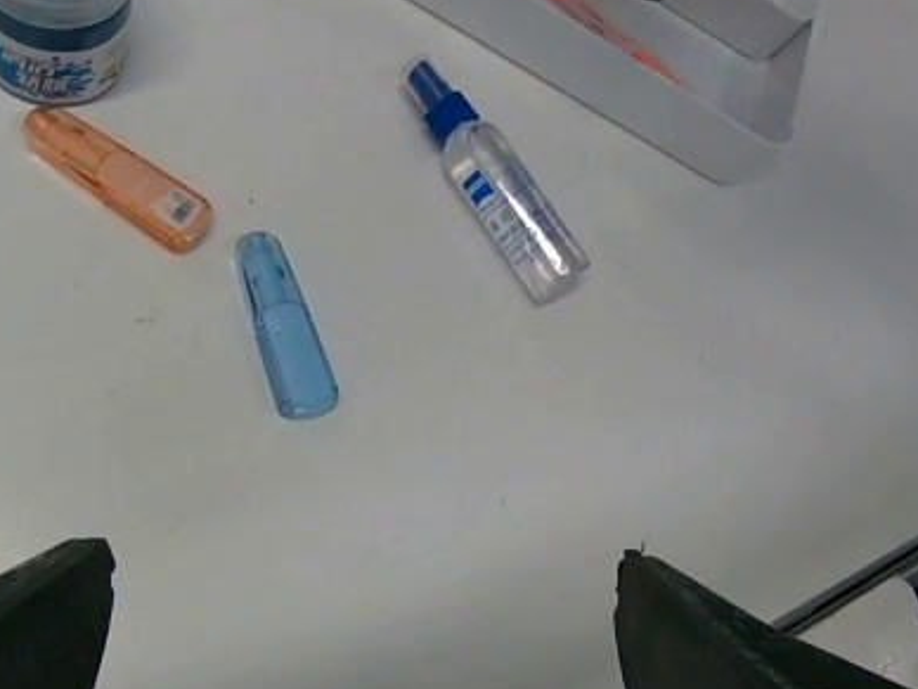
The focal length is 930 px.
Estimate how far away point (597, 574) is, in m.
0.438
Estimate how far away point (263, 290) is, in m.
0.401
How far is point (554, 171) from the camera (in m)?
0.483
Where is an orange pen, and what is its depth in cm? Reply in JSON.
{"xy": [171, 211], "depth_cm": 39.2}
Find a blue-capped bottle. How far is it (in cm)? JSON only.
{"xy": [481, 164], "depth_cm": 44.1}
